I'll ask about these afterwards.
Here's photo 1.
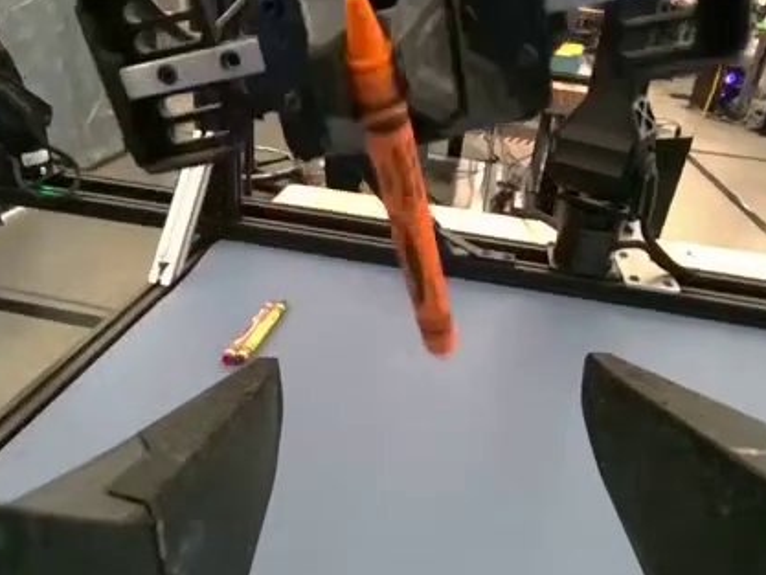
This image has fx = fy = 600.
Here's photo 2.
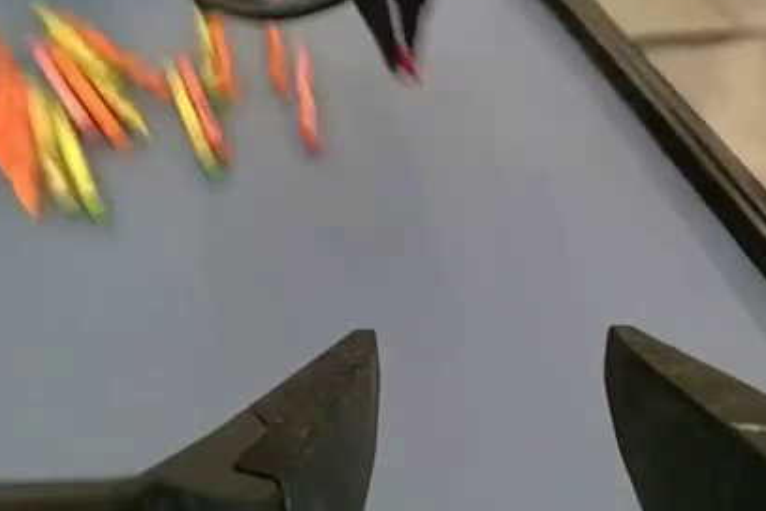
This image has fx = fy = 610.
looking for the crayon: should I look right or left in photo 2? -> left
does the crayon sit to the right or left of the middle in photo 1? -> left
